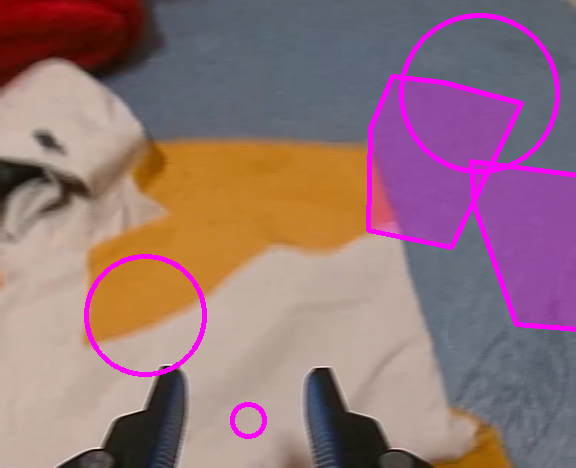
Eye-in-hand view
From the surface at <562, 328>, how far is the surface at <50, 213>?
0.462 m.
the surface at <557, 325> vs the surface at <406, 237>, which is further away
The surface at <406, 237>.
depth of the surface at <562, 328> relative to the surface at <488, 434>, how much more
0.039 m.
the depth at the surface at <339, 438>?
0.089 m.
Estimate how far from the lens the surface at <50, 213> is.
0.391 m.
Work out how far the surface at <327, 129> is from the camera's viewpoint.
0.441 m.
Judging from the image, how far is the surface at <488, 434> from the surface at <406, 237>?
0.164 m.
